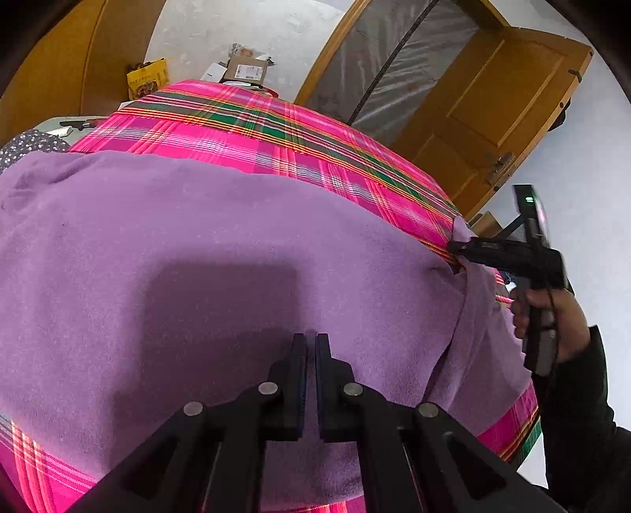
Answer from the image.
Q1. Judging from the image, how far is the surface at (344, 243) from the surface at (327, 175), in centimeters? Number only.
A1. 15.0

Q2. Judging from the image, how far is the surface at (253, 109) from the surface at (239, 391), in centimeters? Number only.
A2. 43.4

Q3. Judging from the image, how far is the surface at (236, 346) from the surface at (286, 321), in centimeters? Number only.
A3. 3.1

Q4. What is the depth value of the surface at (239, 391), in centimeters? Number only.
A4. 10.1

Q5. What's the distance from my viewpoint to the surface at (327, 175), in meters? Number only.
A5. 0.284

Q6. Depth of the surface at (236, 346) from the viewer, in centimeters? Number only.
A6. 11.1

